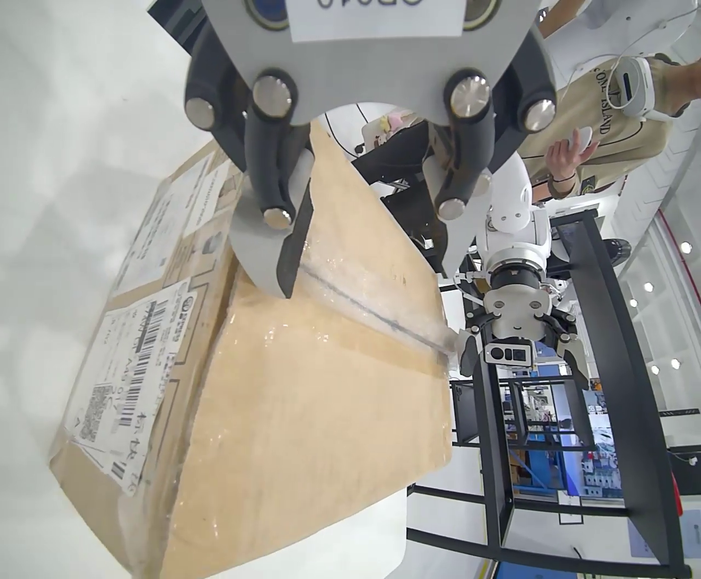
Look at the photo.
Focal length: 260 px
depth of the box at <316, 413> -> 5.2 inches
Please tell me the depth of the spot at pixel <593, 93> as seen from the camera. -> 31.5 inches
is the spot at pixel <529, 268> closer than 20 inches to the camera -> Yes
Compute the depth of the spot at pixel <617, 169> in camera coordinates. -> 36.3 inches
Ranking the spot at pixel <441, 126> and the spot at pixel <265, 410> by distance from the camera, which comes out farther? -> The spot at pixel <265, 410>
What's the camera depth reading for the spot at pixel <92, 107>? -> 7.8 inches
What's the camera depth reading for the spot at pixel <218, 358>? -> 3.7 inches
